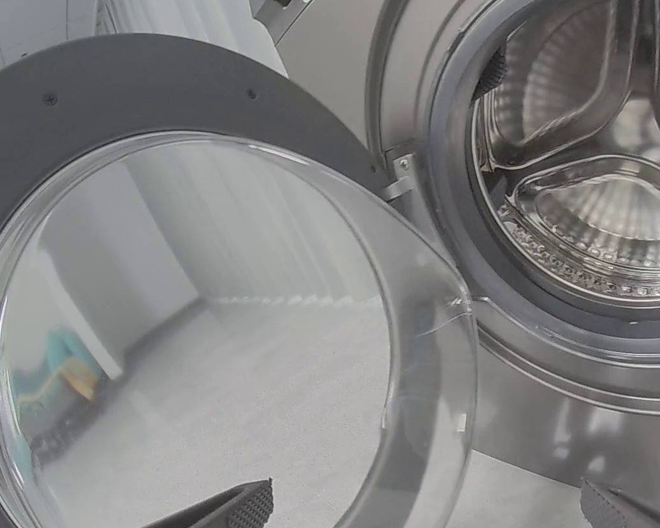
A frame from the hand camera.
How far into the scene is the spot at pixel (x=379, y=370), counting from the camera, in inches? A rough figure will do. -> Somewhere near 37 in.
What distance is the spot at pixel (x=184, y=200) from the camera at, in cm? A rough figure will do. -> Around 239 cm.
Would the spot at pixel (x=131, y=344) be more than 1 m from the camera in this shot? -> yep
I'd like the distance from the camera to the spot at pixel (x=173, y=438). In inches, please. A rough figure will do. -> Depth: 47 in.
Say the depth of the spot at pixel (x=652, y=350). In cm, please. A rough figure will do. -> Its depth is about 18 cm.
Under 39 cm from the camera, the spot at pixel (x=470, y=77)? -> yep
